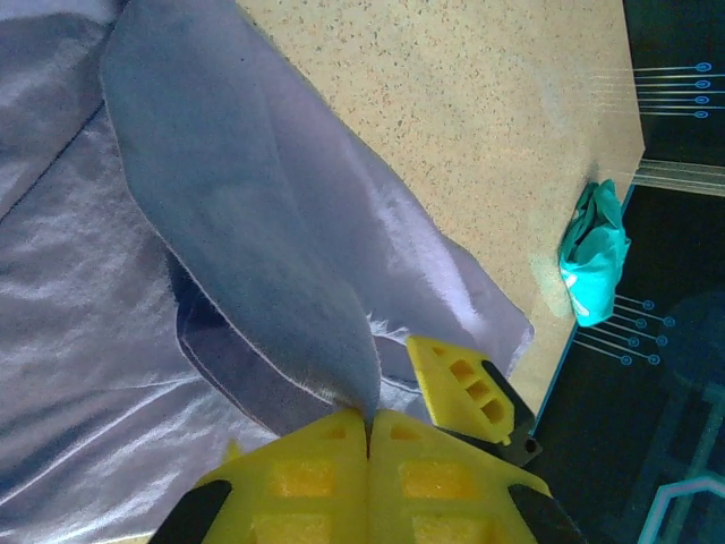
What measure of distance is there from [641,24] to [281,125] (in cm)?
58.1

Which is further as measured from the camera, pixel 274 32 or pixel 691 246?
pixel 691 246

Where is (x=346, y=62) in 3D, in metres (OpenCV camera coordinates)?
(-0.010, -0.126, 0.265)

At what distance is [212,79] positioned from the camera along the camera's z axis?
201 mm

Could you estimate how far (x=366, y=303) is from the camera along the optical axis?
337 mm

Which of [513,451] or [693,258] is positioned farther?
[693,258]

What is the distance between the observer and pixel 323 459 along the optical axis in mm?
71

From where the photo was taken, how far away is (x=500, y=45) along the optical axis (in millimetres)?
379

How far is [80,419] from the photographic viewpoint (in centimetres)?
20.6

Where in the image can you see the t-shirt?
[227,204]

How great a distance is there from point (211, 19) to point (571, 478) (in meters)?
0.883

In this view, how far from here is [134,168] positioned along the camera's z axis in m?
0.181

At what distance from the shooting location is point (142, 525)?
0.814ft

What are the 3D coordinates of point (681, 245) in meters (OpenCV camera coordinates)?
(0.588, -0.048, 0.805)

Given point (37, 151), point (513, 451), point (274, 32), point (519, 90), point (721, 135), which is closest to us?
point (37, 151)

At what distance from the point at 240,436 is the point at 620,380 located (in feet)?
2.462

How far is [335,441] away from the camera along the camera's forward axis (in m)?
0.076

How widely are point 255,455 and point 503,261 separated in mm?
470
